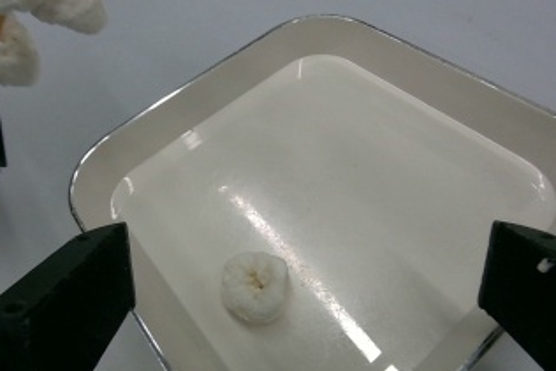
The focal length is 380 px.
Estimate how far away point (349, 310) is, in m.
0.122
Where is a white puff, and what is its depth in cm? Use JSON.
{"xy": [256, 271], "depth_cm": 12.5}
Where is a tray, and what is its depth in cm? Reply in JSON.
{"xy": [336, 155], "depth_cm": 15.8}
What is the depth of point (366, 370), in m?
0.112
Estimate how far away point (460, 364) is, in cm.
9.5
